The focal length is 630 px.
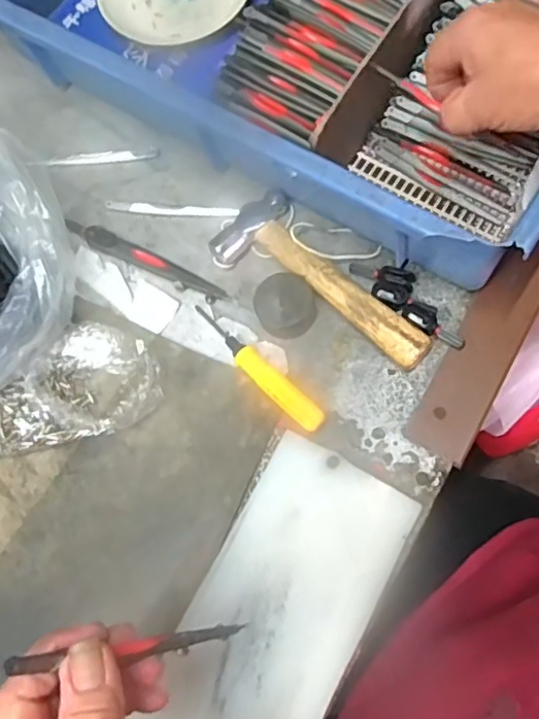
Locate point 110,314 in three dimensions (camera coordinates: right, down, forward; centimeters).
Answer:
(-10.5, -3.0, 43.3)

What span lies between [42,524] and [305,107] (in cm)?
32.2

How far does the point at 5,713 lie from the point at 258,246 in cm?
29.7

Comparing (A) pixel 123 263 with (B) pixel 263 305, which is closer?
(B) pixel 263 305

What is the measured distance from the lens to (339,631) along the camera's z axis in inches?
13.72

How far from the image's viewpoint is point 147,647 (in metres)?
0.27

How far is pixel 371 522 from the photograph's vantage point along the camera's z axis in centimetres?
36.4

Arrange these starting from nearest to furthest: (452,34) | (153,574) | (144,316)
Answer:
1. (452,34)
2. (153,574)
3. (144,316)

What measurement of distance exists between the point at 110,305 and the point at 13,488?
13.2 cm

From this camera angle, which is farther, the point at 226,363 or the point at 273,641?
the point at 226,363

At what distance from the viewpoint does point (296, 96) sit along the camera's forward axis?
1.436ft

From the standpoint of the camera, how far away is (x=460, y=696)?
0.29 m

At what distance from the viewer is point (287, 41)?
449 millimetres

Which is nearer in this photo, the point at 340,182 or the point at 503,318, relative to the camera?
the point at 340,182

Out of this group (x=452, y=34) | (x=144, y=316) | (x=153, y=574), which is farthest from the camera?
(x=144, y=316)

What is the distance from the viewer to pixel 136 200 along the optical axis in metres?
0.46

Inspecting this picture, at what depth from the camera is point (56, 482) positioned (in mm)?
407

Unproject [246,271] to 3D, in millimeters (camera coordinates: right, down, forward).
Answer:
(-15, -60, 433)

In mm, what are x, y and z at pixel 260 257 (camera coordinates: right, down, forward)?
(-6, -70, 434)

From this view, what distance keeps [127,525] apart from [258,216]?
0.21 metres

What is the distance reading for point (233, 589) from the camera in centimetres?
36.4

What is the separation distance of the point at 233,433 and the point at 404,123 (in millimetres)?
247

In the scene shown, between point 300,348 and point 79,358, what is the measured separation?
14.2 cm
